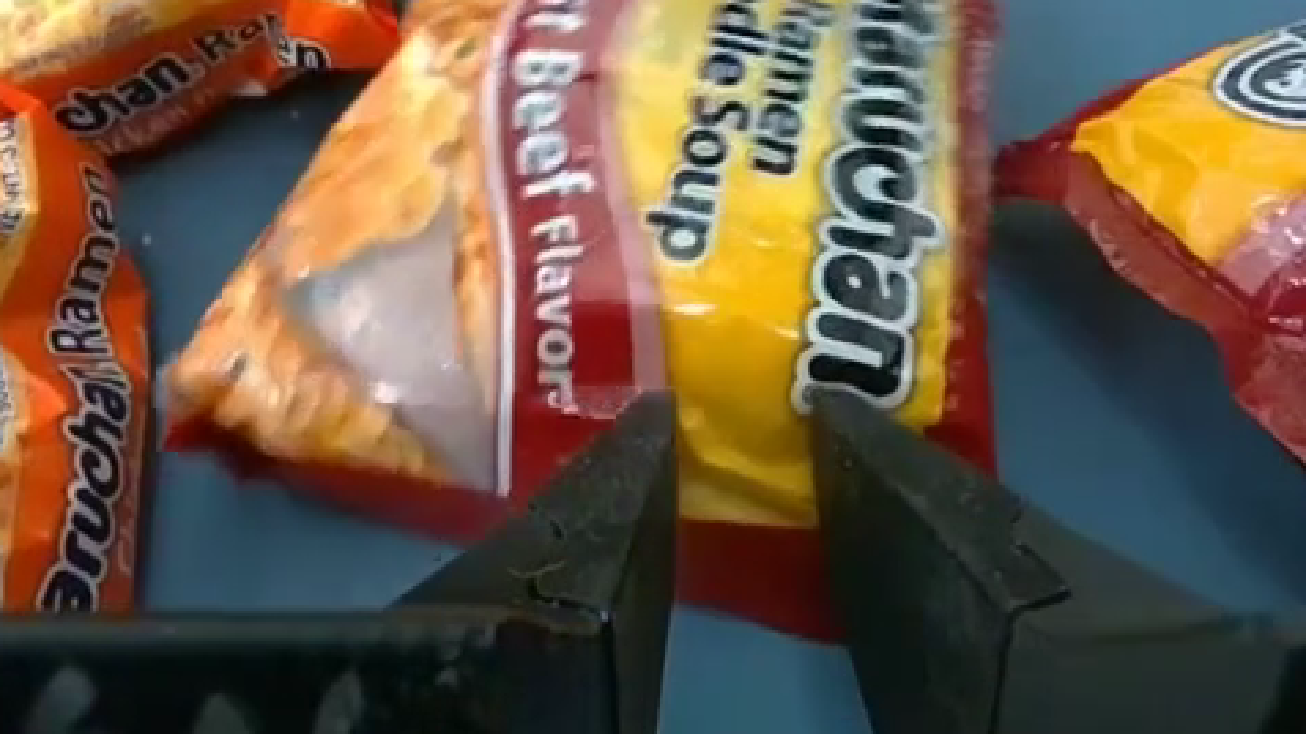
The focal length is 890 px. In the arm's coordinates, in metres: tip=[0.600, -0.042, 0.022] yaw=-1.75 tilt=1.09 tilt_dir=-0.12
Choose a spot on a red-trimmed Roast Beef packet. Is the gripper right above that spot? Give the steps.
Red-trimmed Roast Beef packet: at (688, 184)
Spot straight below the gripper: (749, 428)
Offset right in the picture ~ -0.005 m
Offset up in the picture ~ 0.024 m
Picture right, in the arm's axes = (cos(yaw), sin(yaw)) = (cos(-1.75), sin(-1.75)) = (-0.178, -0.984)
Picture up, in the arm's axes = (-sin(yaw), cos(yaw)) = (0.984, -0.178)
Move = offset right * picture right + offset up * picture up = -0.005 * (-0.178, -0.984) + 0.024 * (0.984, -0.178) = (0.025, 0.001) m
New position = tip + move = (0.600, -0.042) + (0.025, 0.001) = (0.625, -0.041) m
Distance to move = sqrt(0.025**2 + 0.001**2) = 0.025 m
Lined up (within 0.02 m)? 0.025 >= 0.02, so no
